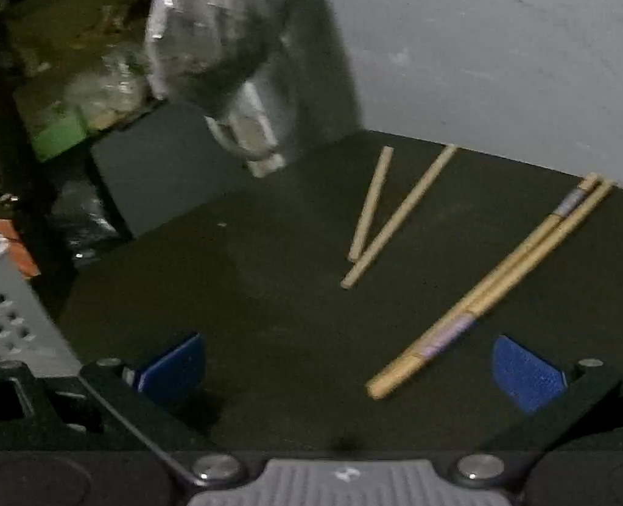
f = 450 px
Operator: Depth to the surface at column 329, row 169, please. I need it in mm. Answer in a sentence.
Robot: The surface at column 329, row 169 sits about 558 millimeters away.
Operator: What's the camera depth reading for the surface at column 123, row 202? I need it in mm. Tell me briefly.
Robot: About 1184 millimeters.
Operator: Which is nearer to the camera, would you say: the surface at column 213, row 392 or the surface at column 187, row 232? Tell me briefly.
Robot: The surface at column 213, row 392, I think.
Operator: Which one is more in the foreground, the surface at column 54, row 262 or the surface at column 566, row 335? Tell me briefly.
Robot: Looks like the surface at column 566, row 335.
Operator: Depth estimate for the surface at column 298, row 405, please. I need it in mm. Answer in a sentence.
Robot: The surface at column 298, row 405 sits about 233 millimeters away.
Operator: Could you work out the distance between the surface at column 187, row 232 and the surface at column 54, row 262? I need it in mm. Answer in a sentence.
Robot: My estimate is 1270 millimeters.
